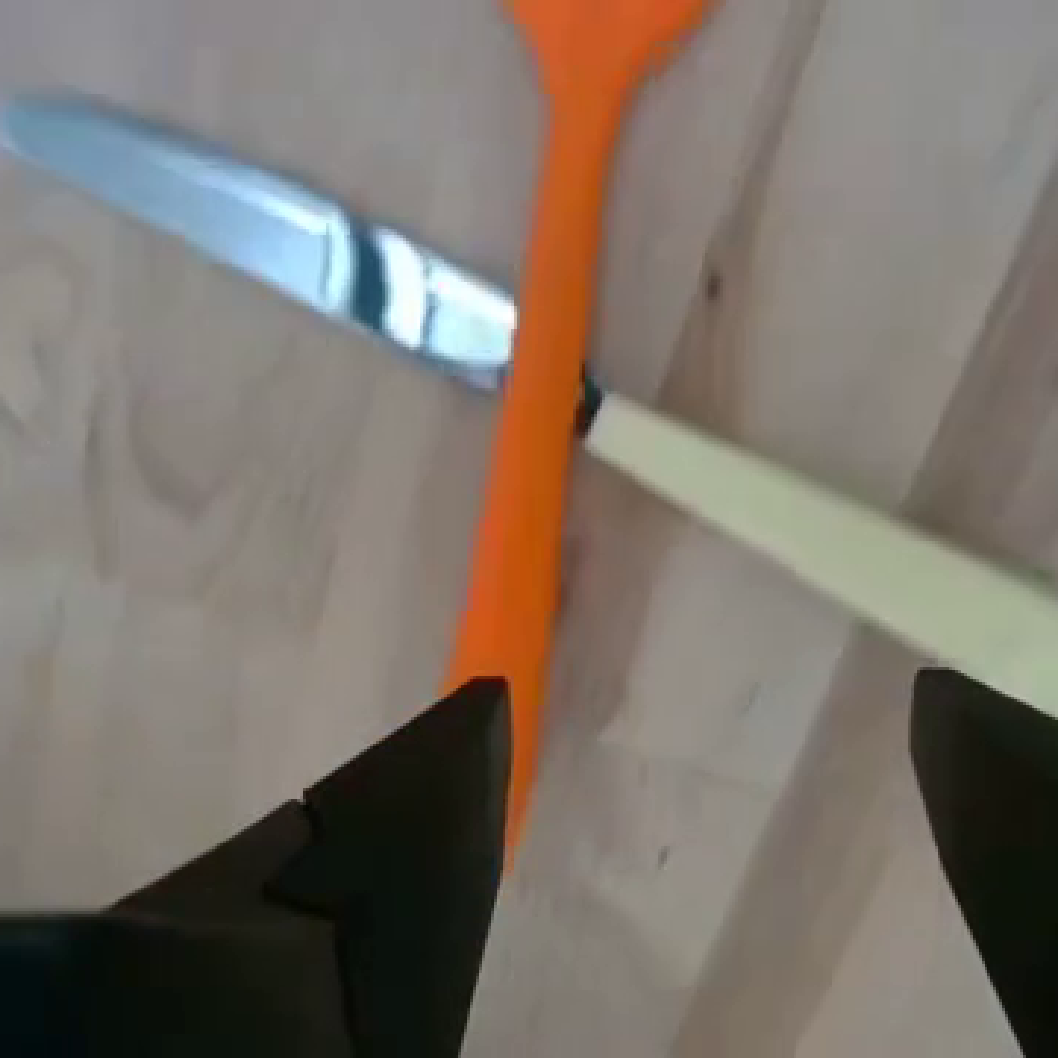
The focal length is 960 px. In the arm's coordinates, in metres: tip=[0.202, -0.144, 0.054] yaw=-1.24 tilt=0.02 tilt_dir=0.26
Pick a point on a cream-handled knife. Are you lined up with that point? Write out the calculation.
Cream-handled knife: at (639, 474)
Where the gripper would land: (673, 525)
Error right in the image: about -0.006 m
Error up in the image: about 0.010 m
Image right, in the arm's axes = (cos(yaw), sin(yaw)) = (cos(-1.24), sin(-1.24)) = (0.325, -0.946)
Image up, in the arm's axes = (-sin(yaw), cos(yaw)) = (0.946, 0.325)
Move = error right * image right + error up * image up = -0.006 * (0.325, -0.946) + 0.010 * (0.946, 0.325) = (0.008, 0.009) m
Goal = tip + move = (0.202, -0.144) + (0.008, 0.009) = (0.210, -0.135) m
Length of the move = sqrt(0.008^2 + 0.009^2) = 0.012 m
Lined up (within 0.02 m)? 0.012 < 0.02, so yes
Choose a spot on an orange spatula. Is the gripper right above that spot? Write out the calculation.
Orange spatula: at (542, 386)
Where the gripper would land: (673, 525)
Error right in the image: about -0.023 m
Error up in the image: about 0.026 m
Image right, in the arm's axes = (cos(yaw), sin(yaw)) = (cos(-1.24), sin(-1.24)) = (0.325, -0.946)
Image up, in the arm's axes = (-sin(yaw), cos(yaw)) = (0.946, 0.325)
Move = error right * image right + error up * image up = -0.023 * (0.325, -0.946) + 0.026 * (0.946, 0.325) = (0.017, 0.030) m
Goal = tip + move = (0.202, -0.144) + (0.017, 0.030) = (0.219, -0.114) m
Length of the move = sqrt(0.017^2 + 0.030^2) = 0.034 m
Lined up (within 0.02 m)? 0.034 >= 0.02, so no
